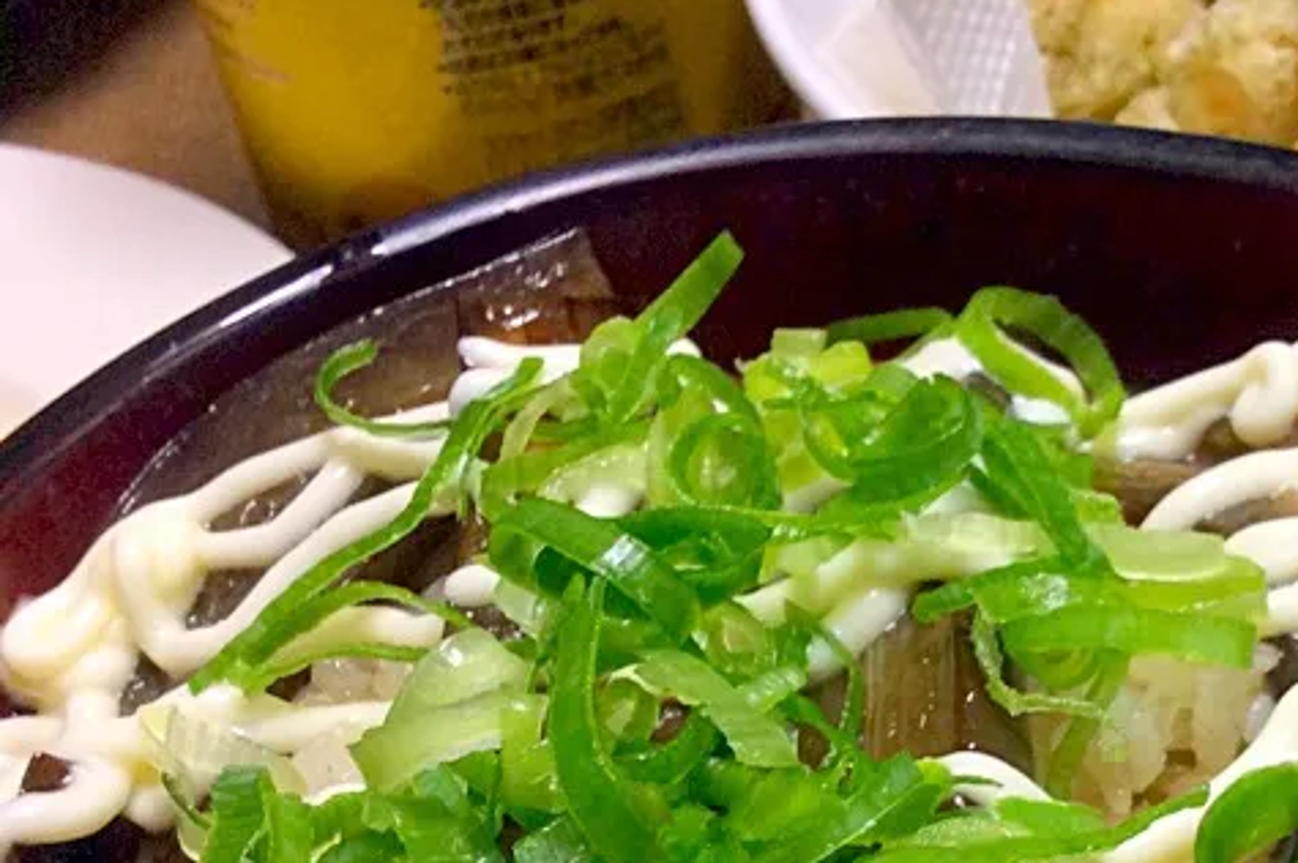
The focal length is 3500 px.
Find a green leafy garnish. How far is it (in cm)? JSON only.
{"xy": [741, 695], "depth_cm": 27.6}
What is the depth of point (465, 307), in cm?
33.1
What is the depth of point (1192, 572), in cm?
29.1
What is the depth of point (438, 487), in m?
0.31
